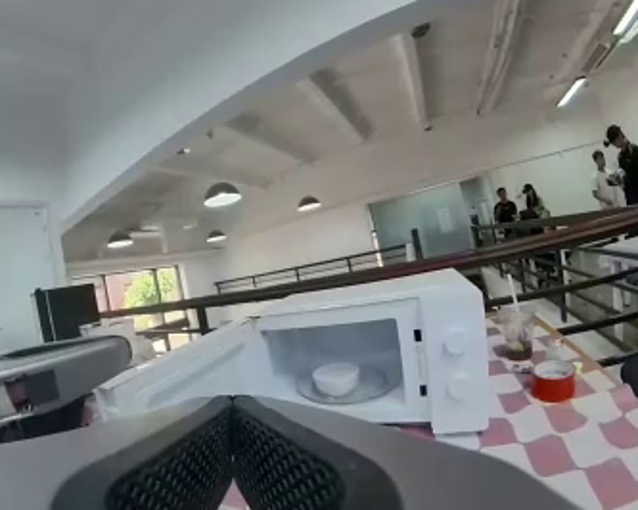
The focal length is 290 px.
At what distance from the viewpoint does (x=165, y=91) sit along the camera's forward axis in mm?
1760

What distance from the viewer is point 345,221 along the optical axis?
5718mm

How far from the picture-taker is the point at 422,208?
553.9 cm

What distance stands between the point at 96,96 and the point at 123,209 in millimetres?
2854

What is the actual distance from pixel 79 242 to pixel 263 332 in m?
5.043

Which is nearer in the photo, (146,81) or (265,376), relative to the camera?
(265,376)

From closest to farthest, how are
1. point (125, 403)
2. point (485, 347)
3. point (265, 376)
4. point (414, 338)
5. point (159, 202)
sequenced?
point (125, 403) < point (485, 347) < point (414, 338) < point (265, 376) < point (159, 202)

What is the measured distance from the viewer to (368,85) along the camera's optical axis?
415.7 centimetres

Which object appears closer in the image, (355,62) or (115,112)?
(115,112)

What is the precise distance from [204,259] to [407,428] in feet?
18.071

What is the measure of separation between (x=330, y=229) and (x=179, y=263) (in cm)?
303.9

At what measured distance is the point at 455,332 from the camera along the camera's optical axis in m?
0.450

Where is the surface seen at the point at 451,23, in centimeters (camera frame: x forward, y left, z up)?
(289.6, -171.0, 262.6)

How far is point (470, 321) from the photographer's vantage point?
448 mm

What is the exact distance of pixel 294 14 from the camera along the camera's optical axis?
1371 mm

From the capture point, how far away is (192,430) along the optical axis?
7.8cm

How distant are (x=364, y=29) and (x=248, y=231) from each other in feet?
16.036

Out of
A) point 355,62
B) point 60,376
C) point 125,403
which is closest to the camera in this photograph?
point 60,376

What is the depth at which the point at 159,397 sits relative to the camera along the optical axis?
36.8cm

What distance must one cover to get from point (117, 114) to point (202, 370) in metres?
2.643

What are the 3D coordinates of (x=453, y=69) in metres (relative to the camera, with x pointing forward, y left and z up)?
(3.838, -2.080, 2.611)

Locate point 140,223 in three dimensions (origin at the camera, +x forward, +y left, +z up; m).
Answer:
(4.725, 3.313, 0.600)

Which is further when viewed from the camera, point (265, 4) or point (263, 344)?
point (265, 4)
